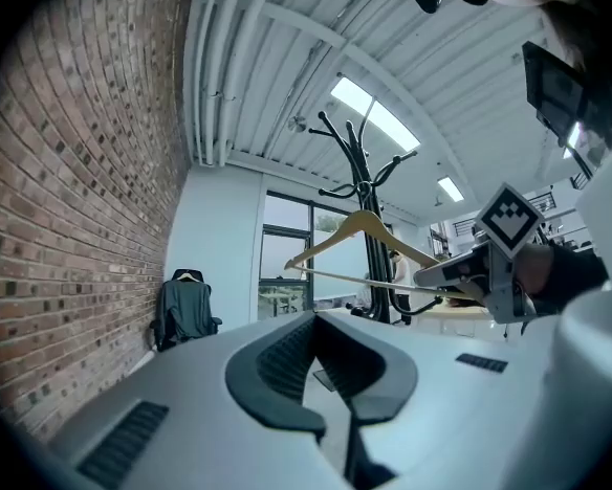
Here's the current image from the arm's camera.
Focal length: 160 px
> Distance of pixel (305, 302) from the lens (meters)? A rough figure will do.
2.66 m
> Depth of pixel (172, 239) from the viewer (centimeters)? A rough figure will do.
158 cm
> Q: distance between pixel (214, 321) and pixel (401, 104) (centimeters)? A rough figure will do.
304 cm
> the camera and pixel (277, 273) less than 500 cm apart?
yes
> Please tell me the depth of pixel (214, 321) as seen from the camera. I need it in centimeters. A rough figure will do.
138 cm
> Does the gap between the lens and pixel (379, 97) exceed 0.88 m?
yes
